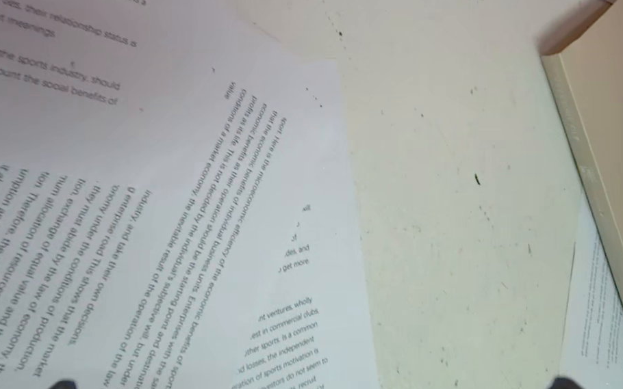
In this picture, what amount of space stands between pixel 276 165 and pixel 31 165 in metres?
0.108

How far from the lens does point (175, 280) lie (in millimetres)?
209

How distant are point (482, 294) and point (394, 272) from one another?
3.33 inches

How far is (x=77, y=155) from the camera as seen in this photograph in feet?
0.607

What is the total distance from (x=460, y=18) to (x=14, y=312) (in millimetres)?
302

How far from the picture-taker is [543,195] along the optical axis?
1.210 feet

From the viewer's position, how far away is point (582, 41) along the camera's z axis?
391mm

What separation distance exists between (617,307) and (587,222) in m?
0.087

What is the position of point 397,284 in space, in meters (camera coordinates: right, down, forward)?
(0.051, 0.049, 0.282)

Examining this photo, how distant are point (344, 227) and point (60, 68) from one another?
0.158 meters

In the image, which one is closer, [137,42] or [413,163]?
[137,42]

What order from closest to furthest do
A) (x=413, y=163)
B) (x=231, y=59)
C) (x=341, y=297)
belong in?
(x=231, y=59), (x=341, y=297), (x=413, y=163)

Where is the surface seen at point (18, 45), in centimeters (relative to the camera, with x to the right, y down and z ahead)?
(-11.4, -5.5, 17.2)

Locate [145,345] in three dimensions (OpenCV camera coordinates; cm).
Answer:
(-7.1, 6.0, 20.2)

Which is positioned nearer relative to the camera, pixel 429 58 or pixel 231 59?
pixel 231 59

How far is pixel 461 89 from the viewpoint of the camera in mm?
315

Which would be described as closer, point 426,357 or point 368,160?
point 368,160

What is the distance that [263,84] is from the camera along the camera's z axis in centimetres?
23.1

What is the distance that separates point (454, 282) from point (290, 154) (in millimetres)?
145

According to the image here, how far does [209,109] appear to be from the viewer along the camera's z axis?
0.705 feet

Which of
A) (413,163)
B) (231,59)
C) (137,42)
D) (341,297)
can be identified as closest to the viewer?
(137,42)

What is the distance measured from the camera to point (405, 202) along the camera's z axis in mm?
285

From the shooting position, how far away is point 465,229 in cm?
31.6
